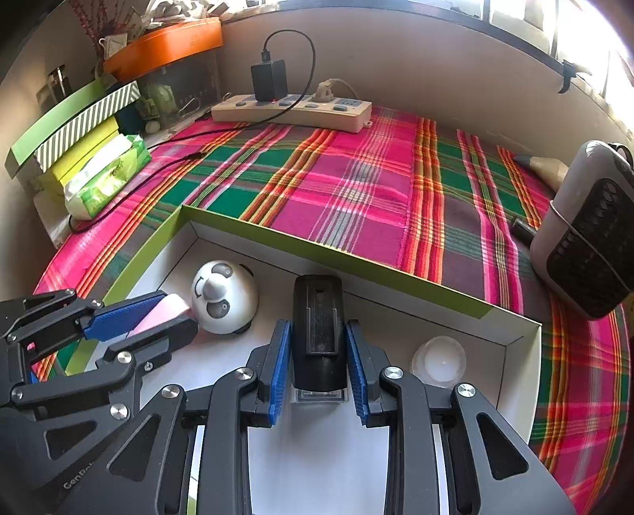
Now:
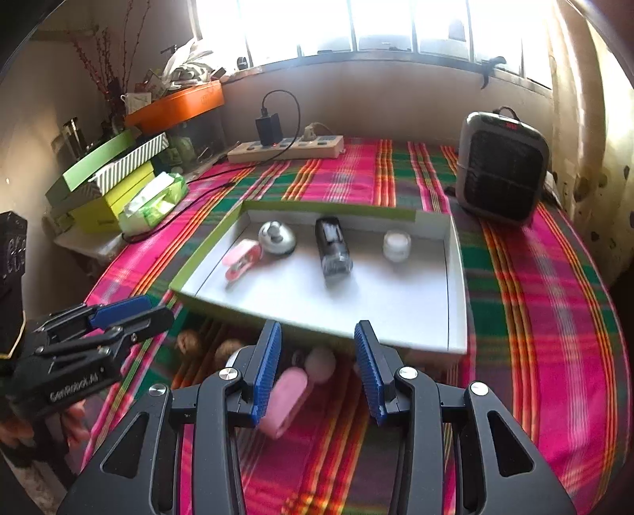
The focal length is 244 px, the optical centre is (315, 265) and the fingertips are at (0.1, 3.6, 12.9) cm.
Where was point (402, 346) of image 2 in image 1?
out of view
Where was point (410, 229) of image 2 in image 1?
[466, 326]
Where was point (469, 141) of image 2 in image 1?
[586, 187]
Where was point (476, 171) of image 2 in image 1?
[576, 233]
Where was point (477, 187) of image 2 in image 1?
[563, 252]
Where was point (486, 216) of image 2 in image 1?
[559, 296]
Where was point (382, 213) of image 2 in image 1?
[421, 291]
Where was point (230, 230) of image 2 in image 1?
[162, 255]
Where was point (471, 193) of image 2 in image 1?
[553, 258]
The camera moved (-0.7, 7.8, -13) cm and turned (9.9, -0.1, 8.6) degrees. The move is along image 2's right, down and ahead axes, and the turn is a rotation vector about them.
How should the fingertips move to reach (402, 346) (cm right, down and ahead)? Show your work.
Same point in image 1: out of view, so can't triangulate
Depth by eye ≈ 13.9 cm
Right of the camera ≈ 5.4 cm
Down from the camera ≈ 5.0 cm
Offset = (right, down, depth) - fingertips = (5.4, 5.0, 13.9) - (0.1, 3.6, 12.9) = (5.3, 1.4, 1.0) cm
Between the fingers? no
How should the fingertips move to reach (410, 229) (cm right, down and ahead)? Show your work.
Same point in image 1: (466, 326)
Lens distortion: large, but it has little effect on this depth
Corrected for the turn = (466, 326) rotated by (-9.9, 0.1, -8.6) degrees = (486, 348)
Shift in y = 348 - 229 = 119 px
Pixels from centre = 348 - 265 = 83 px
Depth = (focal length × move down - pixels from centre × move ahead) / shift = (244 × 7.8 - 83 × (-13)) / 119 = (1903.2 - (-1079)) / 119 = 2982.2 / 119 = 25.1 cm
Right of the camera ≈ 10.4 cm
Down from the camera ≈ -4.0 cm
Offset = (right, down, depth) - fingertips = (10.4, -4.0, 25.1) - (0.1, 3.6, 12.9) = (10.3, -7.6, 12.2) cm
Between the fingers? no
